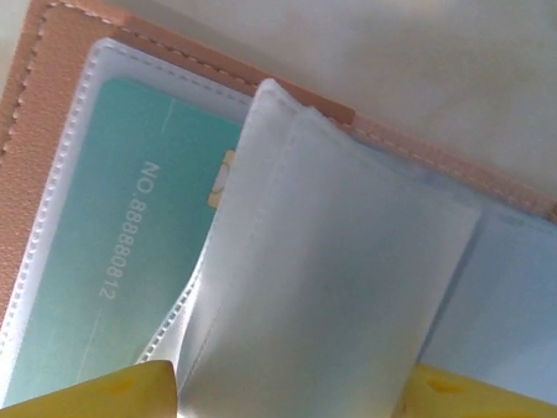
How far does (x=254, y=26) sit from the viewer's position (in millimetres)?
88

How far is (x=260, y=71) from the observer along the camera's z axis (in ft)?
0.293

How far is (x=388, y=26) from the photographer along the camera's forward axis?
8.9 cm

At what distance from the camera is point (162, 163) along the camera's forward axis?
0.297 feet

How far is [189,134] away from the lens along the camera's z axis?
9.0 centimetres

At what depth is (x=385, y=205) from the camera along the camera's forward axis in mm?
75

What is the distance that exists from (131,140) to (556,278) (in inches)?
3.45

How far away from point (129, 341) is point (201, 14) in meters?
0.066

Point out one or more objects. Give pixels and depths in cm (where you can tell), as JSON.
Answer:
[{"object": "open card holder", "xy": [20, 147], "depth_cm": 9.1}, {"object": "clear plastic leaf", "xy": [317, 271]}, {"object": "teal-green credit card", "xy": [113, 246], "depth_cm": 9.4}]

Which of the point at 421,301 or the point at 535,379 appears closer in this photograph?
the point at 421,301

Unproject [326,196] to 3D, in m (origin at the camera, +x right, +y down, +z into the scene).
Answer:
(0.007, -0.002, 0.077)

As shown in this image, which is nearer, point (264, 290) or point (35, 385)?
point (264, 290)

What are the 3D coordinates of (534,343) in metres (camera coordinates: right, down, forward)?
(0.053, 0.028, 0.100)

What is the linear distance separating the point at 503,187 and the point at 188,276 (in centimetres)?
6.5

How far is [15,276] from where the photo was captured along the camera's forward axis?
9.7cm

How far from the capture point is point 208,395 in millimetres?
88
